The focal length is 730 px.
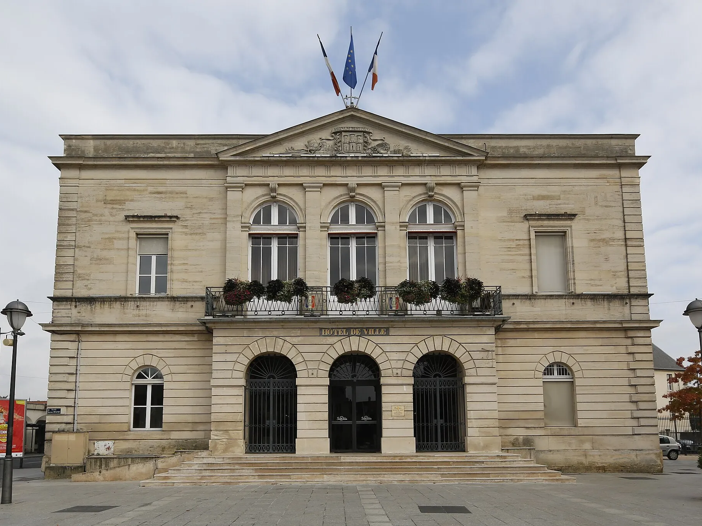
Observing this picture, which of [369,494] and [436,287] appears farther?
[436,287]

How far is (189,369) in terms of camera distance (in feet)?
76.7

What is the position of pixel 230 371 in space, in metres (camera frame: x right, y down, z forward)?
(-3.64, 3.29, 21.99)

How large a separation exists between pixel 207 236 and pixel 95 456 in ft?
25.1

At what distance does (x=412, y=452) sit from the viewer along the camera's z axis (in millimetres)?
21425

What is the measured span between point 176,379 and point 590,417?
13310 millimetres

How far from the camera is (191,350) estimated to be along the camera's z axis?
23.5 meters

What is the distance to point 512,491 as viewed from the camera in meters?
16.9

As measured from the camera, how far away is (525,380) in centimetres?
2346

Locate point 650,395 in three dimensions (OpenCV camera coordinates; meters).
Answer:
(9.67, 4.27, 23.53)

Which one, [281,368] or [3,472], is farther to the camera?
[281,368]

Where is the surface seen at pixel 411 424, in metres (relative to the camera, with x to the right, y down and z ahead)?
(1.80, 4.82, 21.66)

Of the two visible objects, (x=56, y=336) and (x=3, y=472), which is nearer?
(x=3, y=472)

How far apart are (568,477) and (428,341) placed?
5.53m

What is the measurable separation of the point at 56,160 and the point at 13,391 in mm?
10638

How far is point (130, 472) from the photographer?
20005 millimetres

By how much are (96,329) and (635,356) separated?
690 inches

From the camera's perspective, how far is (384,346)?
72.8 ft

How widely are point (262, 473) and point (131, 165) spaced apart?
1151cm

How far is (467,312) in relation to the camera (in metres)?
22.6

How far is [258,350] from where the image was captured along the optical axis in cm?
2214
